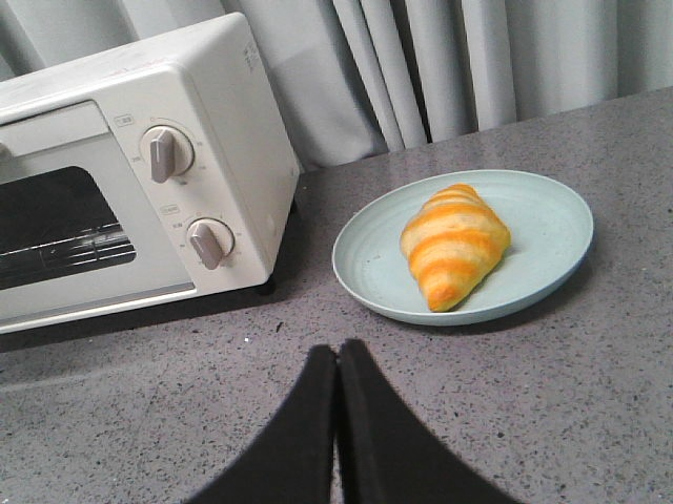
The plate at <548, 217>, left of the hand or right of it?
right

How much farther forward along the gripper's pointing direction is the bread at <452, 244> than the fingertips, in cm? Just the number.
24.5

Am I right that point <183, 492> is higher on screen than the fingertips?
no

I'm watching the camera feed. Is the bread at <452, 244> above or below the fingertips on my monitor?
above

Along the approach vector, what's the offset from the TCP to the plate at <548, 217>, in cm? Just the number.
29.7

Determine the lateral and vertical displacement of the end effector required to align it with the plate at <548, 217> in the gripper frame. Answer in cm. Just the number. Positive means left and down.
(-17.1, 5.8)

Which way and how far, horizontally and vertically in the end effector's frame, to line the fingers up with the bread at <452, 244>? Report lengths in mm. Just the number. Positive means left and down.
(-83, 61)

